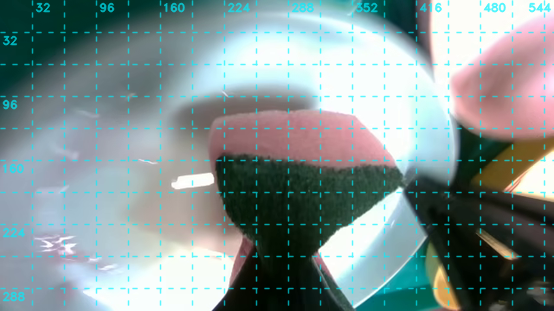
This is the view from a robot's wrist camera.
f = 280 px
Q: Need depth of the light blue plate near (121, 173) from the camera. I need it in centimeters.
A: 10.2
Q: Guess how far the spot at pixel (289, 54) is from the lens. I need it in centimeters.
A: 9.6
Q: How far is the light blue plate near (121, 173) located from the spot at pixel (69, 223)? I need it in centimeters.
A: 3.0
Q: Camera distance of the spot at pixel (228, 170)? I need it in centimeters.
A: 7.2
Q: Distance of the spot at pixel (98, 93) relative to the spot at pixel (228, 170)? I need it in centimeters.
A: 5.1
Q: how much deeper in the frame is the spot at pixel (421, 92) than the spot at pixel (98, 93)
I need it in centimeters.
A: 3.3
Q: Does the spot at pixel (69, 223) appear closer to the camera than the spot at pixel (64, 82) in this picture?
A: nope
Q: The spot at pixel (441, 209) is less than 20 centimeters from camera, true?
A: yep
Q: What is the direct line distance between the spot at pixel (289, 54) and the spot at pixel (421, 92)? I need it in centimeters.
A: 6.2
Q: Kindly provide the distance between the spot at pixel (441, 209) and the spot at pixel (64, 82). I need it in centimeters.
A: 16.0
